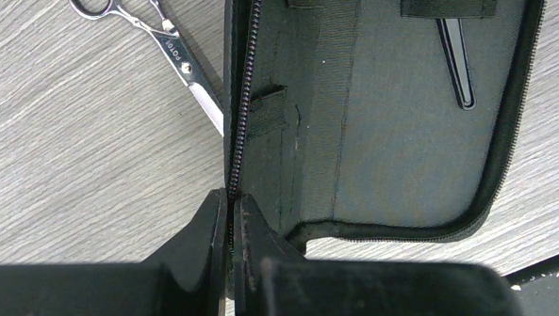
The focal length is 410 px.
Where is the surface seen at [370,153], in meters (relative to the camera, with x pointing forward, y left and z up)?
(0.225, -0.048, 0.002)

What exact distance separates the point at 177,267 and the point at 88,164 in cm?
18.1

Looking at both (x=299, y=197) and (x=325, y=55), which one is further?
(x=299, y=197)

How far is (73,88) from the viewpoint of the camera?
0.22 metres

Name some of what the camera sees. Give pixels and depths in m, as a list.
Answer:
- scissors (160, 32): 0.205 m
- open zip case (402, 113): 0.218 m

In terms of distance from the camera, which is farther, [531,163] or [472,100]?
[531,163]

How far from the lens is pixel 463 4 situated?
0.652 ft

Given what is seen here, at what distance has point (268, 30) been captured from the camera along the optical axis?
0.15 meters

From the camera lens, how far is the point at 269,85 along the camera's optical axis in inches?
6.51

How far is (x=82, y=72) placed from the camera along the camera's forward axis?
21.7 cm

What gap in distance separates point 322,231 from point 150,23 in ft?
0.49

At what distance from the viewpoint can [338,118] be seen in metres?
0.22

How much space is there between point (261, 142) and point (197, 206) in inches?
3.61

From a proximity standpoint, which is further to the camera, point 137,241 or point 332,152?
point 137,241

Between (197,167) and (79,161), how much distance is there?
0.07 m

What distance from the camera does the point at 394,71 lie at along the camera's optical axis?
21.1 cm

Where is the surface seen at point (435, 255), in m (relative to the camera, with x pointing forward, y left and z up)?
(0.250, -0.091, -0.057)

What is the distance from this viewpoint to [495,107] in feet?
0.72
